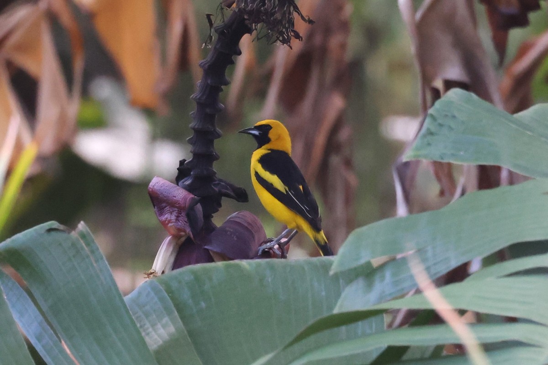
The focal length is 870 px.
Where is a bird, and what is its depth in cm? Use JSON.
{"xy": [283, 186], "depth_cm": 102.9}
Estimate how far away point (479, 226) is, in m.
0.507
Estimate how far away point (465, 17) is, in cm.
92.7
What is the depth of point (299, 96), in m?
1.152
